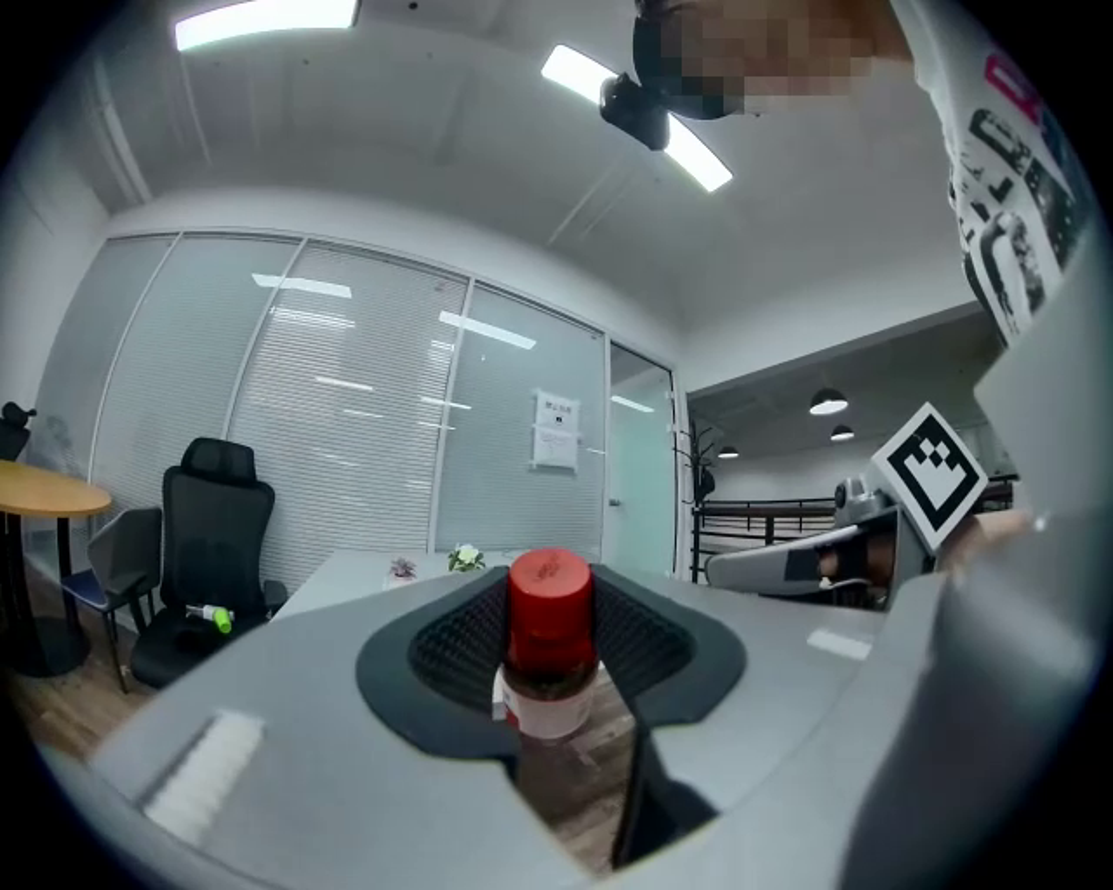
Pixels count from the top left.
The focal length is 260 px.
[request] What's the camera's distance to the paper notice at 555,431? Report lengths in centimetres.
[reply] 163.3cm
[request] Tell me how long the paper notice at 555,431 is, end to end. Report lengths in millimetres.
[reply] 452mm
